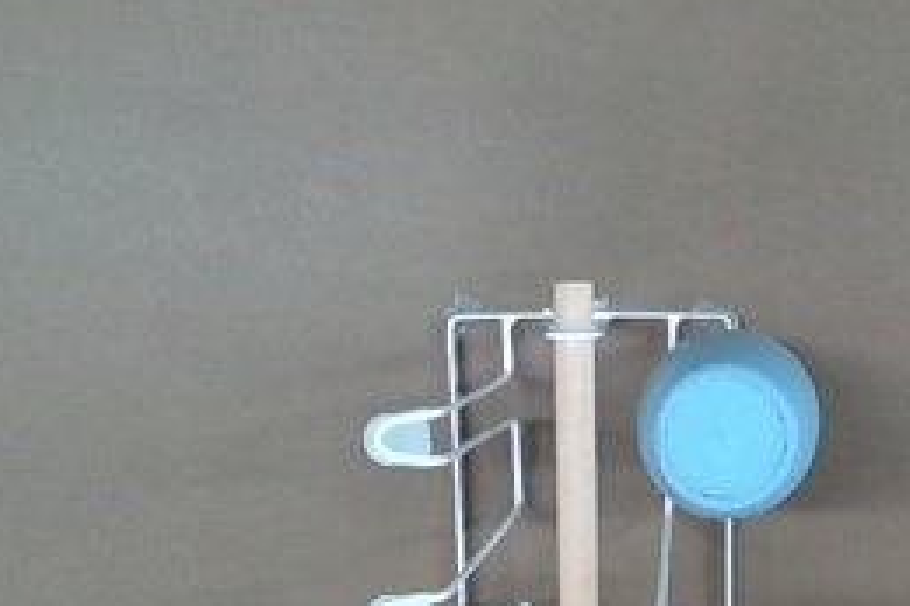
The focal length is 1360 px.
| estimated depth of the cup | 48.4 cm. |
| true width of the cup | 6.6 cm. |
